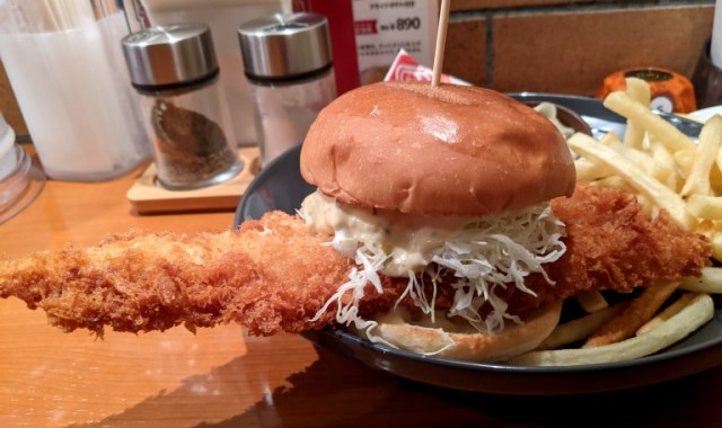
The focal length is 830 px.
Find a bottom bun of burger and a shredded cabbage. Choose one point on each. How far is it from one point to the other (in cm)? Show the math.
Bottom bun of burger: pixel (466, 336), depth ~ 31.8 cm
Shredded cabbage: pixel (456, 257), depth ~ 32.2 cm
Offset in the image plane ~ 3.0 cm
Depth offset = 32.2 - 31.8 = 0.4 cm
Total distance = sqrt(offset in the image plane**2 + depth offset**2) = sqrt(3.0**2 + 0.4**2) = 3.0 cm
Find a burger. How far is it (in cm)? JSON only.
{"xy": [439, 211], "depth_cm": 31.3}
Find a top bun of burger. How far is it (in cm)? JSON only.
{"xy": [436, 150], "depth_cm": 31.2}
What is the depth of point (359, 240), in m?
0.33
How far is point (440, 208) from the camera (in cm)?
31.3
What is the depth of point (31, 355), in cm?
38.3
